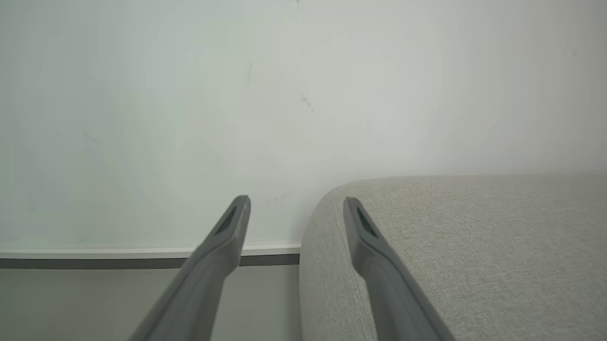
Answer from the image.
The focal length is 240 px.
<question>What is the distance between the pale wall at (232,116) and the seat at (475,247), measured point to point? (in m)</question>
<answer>0.419 m</answer>
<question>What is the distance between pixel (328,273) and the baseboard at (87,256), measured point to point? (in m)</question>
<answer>0.655 m</answer>
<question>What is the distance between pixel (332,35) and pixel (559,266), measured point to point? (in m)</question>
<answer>0.419 m</answer>
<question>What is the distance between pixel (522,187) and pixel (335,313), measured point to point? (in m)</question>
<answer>0.321 m</answer>
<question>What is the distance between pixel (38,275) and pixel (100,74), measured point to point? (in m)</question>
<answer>0.563 m</answer>
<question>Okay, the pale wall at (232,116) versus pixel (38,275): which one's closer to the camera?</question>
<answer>the pale wall at (232,116)</answer>
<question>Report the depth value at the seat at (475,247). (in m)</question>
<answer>0.228 m</answer>
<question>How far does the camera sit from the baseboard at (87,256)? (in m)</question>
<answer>0.555 m</answer>
